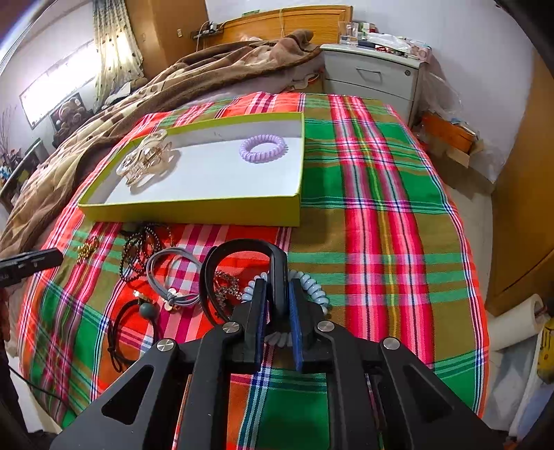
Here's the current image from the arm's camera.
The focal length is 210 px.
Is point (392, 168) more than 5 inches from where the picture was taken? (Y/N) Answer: Y.
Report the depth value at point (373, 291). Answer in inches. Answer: Approximately 5 inches.
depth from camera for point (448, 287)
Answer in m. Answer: Approximately 0.12 meters.
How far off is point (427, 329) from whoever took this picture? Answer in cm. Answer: Approximately 11 centimeters.
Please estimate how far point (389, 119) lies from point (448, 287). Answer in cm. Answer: Approximately 27 centimeters.
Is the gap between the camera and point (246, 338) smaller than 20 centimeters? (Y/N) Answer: Y.
